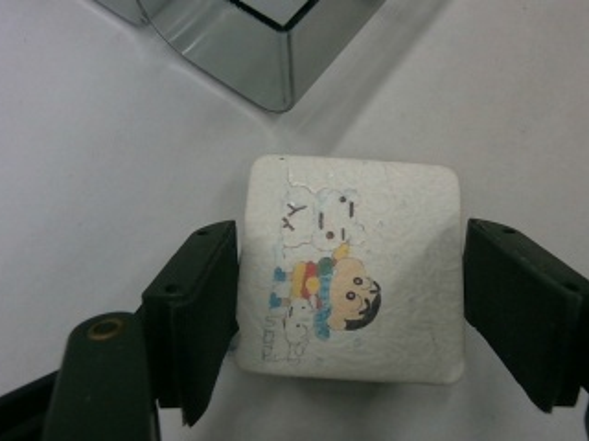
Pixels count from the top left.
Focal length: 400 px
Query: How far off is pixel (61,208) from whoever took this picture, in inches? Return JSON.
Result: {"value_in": 5.2}
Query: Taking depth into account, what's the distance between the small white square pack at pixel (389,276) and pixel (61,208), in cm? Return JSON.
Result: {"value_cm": 10.7}
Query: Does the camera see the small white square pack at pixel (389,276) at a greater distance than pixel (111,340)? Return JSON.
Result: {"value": true}
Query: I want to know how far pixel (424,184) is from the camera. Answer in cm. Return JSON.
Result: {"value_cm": 9.3}
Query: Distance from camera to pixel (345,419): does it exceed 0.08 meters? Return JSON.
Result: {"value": true}
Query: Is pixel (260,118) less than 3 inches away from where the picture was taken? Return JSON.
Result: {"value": false}
